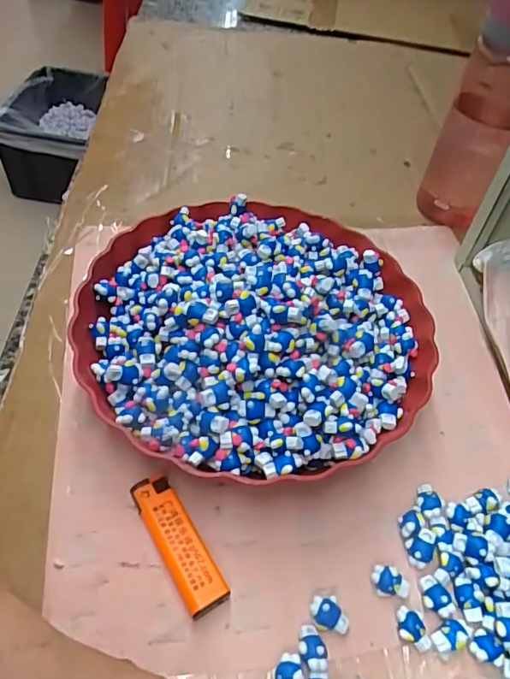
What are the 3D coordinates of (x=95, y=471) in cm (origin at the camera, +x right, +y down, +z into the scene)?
(-10.0, 8.2, 32.2)

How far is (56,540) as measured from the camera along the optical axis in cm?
29.2

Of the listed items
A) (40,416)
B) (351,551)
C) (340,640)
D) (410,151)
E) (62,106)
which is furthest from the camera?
(62,106)

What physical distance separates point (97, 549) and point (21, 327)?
0.192m

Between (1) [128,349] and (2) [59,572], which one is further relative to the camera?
(1) [128,349]

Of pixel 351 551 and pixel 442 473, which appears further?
pixel 442 473

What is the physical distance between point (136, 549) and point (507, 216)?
0.384 m

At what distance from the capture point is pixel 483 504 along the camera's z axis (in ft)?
1.062

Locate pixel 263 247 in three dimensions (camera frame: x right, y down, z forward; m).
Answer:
(0.007, -0.069, 0.385)

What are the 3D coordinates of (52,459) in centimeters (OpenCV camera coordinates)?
(-12.7, 7.6, 32.5)

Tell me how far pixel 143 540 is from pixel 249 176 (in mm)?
400

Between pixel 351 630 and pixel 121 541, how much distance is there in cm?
13.6

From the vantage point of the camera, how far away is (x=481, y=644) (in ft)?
0.893

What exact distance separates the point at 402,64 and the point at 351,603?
2.492 ft

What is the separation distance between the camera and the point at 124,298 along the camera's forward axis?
0.373m

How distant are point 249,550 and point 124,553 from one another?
7.1 cm

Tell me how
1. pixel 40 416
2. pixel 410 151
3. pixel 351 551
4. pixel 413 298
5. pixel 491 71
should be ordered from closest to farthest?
pixel 351 551 → pixel 40 416 → pixel 413 298 → pixel 491 71 → pixel 410 151

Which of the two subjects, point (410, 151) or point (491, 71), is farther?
point (410, 151)

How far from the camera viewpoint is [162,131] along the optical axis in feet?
1.987

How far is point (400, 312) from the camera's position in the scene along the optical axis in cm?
38.6

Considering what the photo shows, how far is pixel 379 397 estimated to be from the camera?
33.3 centimetres

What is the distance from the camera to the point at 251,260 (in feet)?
1.222

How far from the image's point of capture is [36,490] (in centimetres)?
31.8
